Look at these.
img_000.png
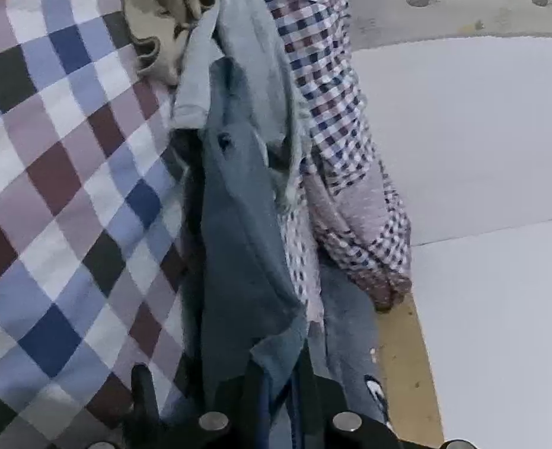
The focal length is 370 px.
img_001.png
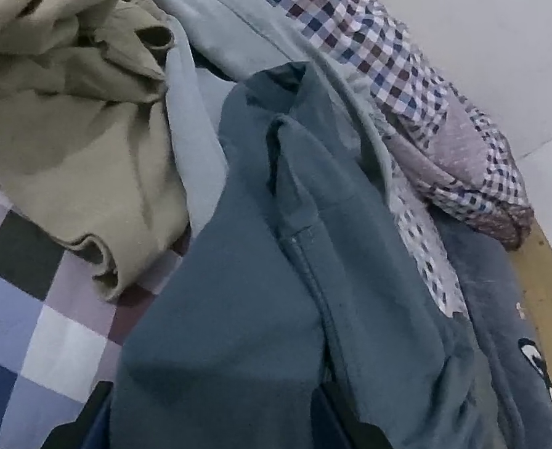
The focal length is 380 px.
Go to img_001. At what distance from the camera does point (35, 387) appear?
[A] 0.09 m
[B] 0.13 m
A

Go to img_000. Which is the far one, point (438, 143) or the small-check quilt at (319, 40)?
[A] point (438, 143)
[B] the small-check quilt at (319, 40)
A

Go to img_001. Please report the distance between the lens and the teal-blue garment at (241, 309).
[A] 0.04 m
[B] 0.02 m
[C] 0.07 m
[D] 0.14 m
D

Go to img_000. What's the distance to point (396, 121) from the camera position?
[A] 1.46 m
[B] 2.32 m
A

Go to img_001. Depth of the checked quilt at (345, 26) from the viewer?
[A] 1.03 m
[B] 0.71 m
B

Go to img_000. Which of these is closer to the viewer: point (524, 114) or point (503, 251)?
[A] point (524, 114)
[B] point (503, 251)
A

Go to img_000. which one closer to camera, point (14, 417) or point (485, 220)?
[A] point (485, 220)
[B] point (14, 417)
B

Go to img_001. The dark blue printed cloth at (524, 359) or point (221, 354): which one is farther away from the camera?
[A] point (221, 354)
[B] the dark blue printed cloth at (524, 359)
B

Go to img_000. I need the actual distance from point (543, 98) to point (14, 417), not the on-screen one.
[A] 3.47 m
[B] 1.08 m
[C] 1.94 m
C

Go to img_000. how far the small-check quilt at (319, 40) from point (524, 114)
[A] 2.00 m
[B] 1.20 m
B

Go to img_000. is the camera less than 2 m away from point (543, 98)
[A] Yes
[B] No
A

